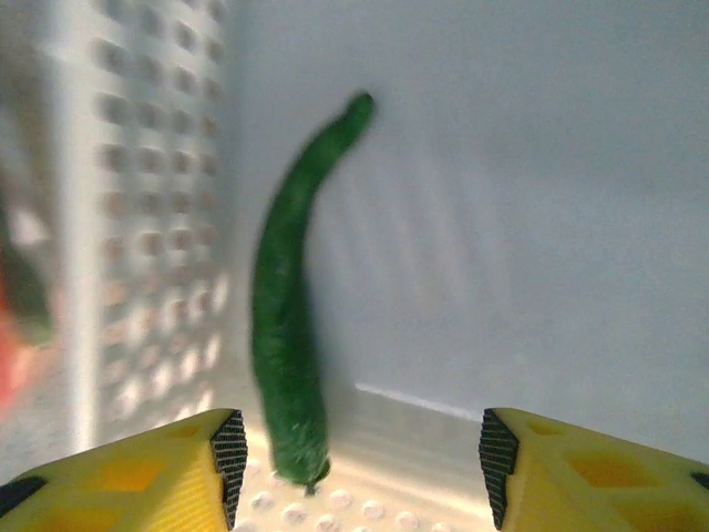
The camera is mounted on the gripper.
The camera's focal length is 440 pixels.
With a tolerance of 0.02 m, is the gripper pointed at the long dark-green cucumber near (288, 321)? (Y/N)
N
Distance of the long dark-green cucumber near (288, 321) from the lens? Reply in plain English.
0.180 m from the camera.
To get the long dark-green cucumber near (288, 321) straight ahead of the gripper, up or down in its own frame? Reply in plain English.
You'd move down.
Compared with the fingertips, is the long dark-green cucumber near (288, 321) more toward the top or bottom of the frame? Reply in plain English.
The long dark-green cucumber near (288, 321) is nearer the top of the frame than the fingertips.
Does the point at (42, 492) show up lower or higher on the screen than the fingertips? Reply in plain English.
The point at (42, 492) is lower in the camera image.
